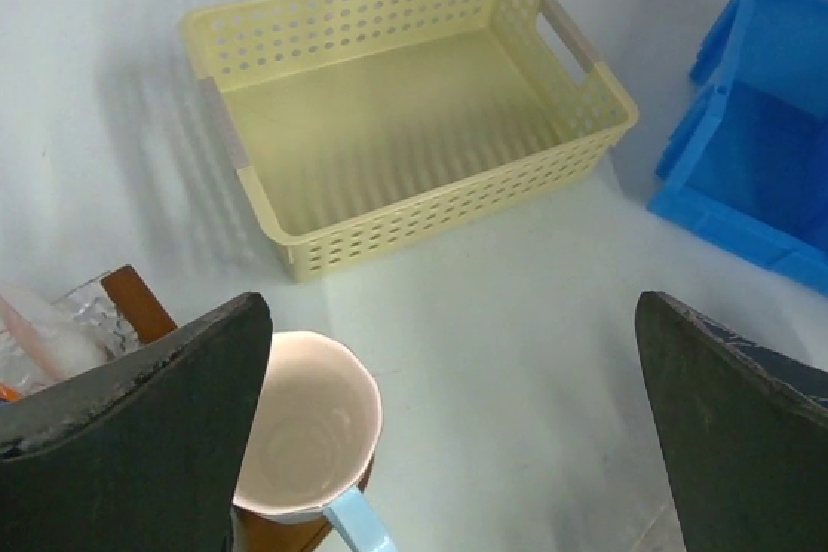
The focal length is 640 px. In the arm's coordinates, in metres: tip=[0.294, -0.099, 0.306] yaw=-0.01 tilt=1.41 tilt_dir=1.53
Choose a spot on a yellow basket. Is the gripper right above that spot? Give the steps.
Yellow basket: at (407, 112)
Going straight down, the gripper lands at: (379, 498)
Error right in the image ≈ 0.006 m
Error up in the image ≈ 0.314 m
Image right, in the arm's axes = (cos(yaw), sin(yaw)) = (cos(-0.01), sin(-0.01)) = (1.000, -0.010)
Image up, in the arm's axes = (-sin(yaw), cos(yaw)) = (0.010, 1.000)
Move = error right · image right + error up · image up = 0.006 · (1.000, -0.010) + 0.314 · (0.010, 1.000) = (0.009, 0.314) m
Goal = tip + move = (0.294, -0.099) + (0.009, 0.314) = (0.303, 0.215) m
Distance to move = √(0.009² + 0.314²) = 0.314 m
Lined up (within 0.02 m)? 0.314 ≥ 0.02, so no
